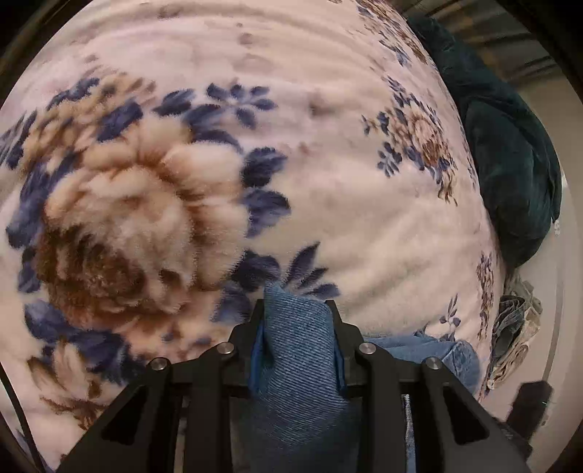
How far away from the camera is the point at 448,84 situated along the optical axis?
1.452 ft

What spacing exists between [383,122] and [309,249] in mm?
161

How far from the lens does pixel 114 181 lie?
8.0 cm

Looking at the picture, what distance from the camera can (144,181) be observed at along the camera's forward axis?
3.50 inches

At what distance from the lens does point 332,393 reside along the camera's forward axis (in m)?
0.075

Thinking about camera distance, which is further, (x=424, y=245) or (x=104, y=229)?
(x=424, y=245)

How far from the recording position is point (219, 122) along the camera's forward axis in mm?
103

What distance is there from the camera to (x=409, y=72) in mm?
268

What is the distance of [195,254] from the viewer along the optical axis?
0.103 m

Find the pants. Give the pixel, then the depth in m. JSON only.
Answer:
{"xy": [299, 349], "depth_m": 0.090}

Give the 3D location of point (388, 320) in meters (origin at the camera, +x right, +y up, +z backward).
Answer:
(0.073, -0.058, -0.159)

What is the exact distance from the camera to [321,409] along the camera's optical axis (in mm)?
75

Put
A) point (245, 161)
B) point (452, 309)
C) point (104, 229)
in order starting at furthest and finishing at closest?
point (452, 309) → point (245, 161) → point (104, 229)

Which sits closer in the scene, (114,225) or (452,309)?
(114,225)

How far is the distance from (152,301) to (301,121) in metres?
0.137

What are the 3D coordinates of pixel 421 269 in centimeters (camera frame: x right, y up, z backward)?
(11.9, -2.1, -18.9)

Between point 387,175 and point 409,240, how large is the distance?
6.1 centimetres

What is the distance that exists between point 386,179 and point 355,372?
154mm
